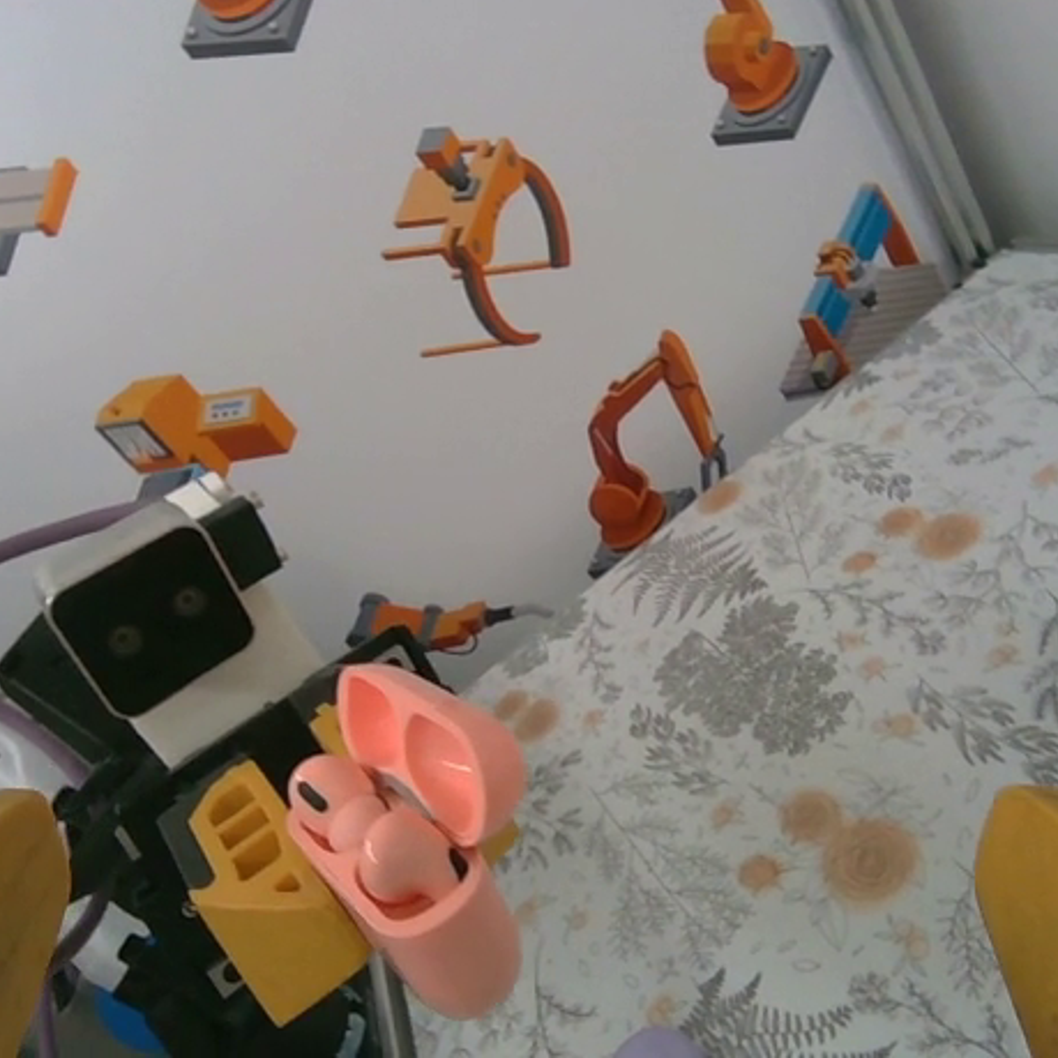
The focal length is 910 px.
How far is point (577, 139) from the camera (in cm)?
73.4
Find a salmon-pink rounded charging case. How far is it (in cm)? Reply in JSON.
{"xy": [425, 741], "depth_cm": 18.1}
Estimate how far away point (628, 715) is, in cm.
61.1
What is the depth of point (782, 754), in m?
0.505
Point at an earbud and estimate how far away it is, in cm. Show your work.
Location: (337, 803)
Endpoints: (310, 827), (359, 769)
Span in the image = sqrt((359 - 310)^2 + (827 - 769)^2) = 76 px
Physical span ≈ 1.5 cm
Depth = focal length * physical span / span in the image = 910 * 1.5 / 76 = 18.0 cm
